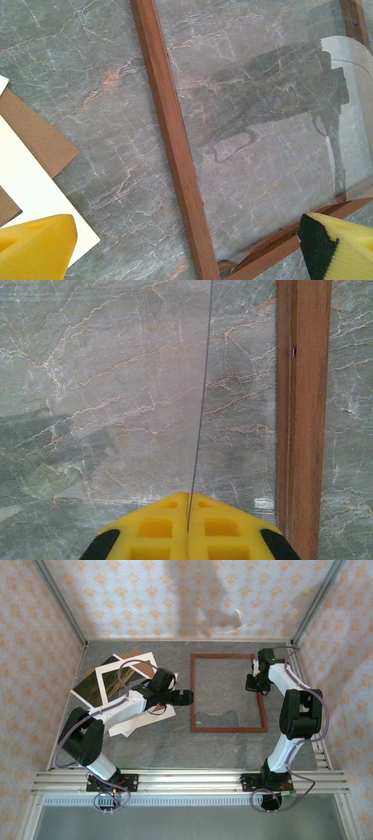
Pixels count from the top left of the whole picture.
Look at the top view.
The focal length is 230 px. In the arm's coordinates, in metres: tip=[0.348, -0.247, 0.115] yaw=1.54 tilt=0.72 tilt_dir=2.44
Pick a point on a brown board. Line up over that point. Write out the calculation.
Brown board: at (35, 134)
Going straight down, the gripper lands at: (127, 195)
Offset right in the picture ≈ -0.064 m
Offset up in the picture ≈ 0.046 m
Picture right, in the arm's axes = (cos(yaw), sin(yaw)) = (cos(1.54), sin(1.54)) = (0.031, 1.000)
Picture up, in the arm's axes = (-sin(yaw), cos(yaw)) = (-1.000, 0.031)
Move = offset right · picture right + offset up · picture up = -0.064 · (0.031, 1.000) + 0.046 · (-1.000, 0.031) = (-0.048, -0.063) m
Target = tip + move = (0.348, -0.247) + (-0.048, -0.063) = (0.300, -0.310) m
Length of the move = √((-0.048)² + (-0.063)²) = 0.079 m
Lined up already (within 0.02 m)? 0.079 ≥ 0.02, so no
